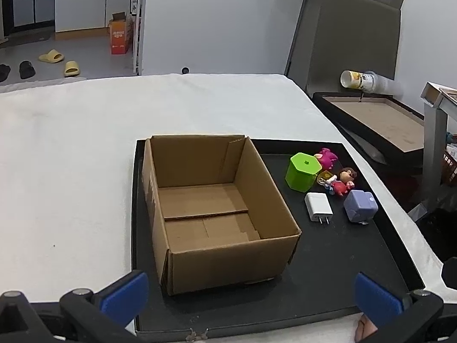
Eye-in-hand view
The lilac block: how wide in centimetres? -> 5.5
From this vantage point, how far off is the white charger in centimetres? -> 52.1
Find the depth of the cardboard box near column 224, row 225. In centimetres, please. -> 46.9
